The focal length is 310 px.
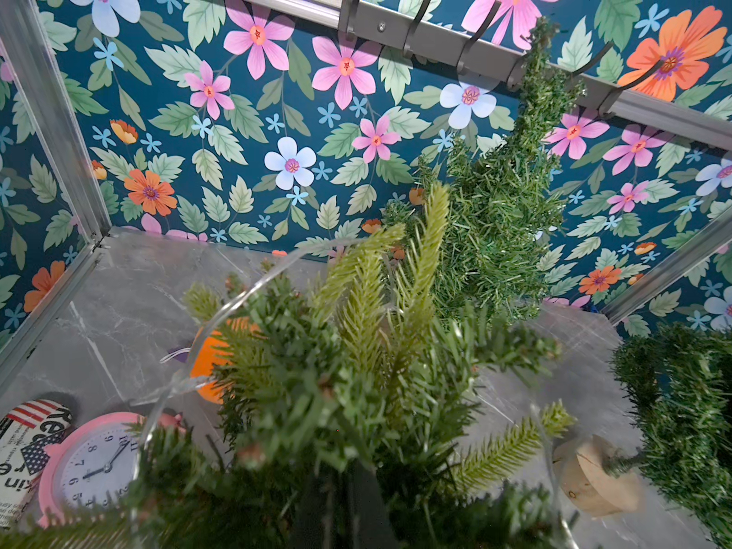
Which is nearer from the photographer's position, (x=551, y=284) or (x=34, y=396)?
(x=34, y=396)

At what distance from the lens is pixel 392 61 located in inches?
17.08

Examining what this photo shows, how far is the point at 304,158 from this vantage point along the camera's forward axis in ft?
1.689

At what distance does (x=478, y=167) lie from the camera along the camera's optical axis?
358 millimetres

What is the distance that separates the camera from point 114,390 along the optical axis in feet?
1.242

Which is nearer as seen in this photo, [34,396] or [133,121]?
[34,396]

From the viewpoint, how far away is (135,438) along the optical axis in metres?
0.328

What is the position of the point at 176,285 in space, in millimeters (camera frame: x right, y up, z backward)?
(-327, -17, -508)

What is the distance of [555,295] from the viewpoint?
806 millimetres

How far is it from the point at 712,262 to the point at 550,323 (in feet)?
1.050

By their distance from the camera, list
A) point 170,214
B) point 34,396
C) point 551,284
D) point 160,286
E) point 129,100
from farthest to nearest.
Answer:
point 551,284, point 170,214, point 160,286, point 129,100, point 34,396

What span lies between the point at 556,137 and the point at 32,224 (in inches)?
32.94

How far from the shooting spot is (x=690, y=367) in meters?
0.332

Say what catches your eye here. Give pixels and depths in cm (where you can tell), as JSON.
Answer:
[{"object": "string light", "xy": [232, 304]}, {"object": "pink alarm clock", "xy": [88, 461], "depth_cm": 30.5}]

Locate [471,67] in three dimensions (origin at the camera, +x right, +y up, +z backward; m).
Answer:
(0.140, 0.259, -0.423)

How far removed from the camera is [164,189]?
526mm

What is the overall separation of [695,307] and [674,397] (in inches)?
20.66

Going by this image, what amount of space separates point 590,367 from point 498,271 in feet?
1.656
